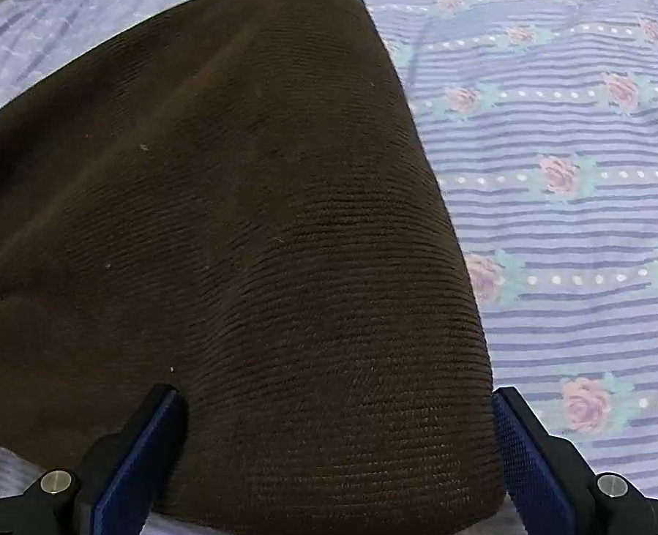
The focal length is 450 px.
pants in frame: yes
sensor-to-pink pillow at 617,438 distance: pink pillow not found
